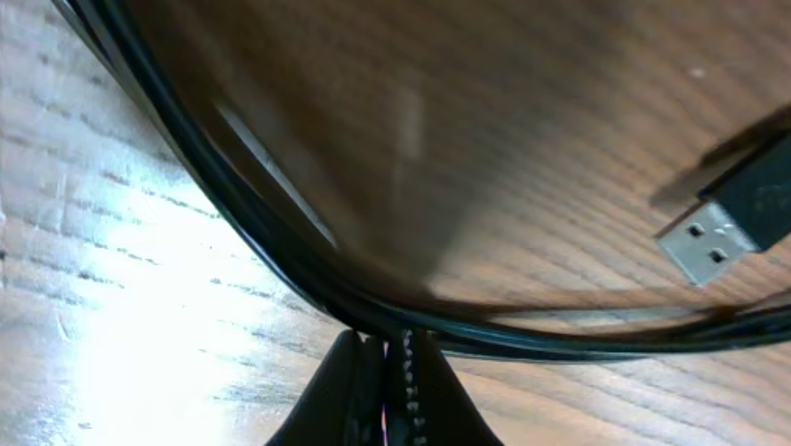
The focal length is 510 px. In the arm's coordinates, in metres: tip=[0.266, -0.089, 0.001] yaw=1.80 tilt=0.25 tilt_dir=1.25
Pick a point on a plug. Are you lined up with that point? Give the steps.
Plug: pixel (788, 180)
Where the gripper would land: (369, 315)
Offset right in the picture ≈ 0.078 m
Offset up in the picture ≈ 0.030 m
Picture right, in the arm's axes = (cos(yaw), sin(yaw)) = (cos(1.80), sin(1.80)) = (-0.227, 0.974)
Picture up, in the arm's axes = (-sin(yaw), cos(yaw)) = (-0.974, -0.227)
Move = offset right · picture right + offset up · picture up = 0.078 · (-0.227, 0.974) + 0.030 · (-0.974, -0.227) = (-0.047, 0.069) m
New position = tip + move = (0.266, -0.089) + (-0.047, 0.069) = (0.219, -0.020) m
Length of the move = √((-0.047)² + 0.069²) = 0.083 m
Lined up (within 0.02 m)? 0.083 ≥ 0.02, so no
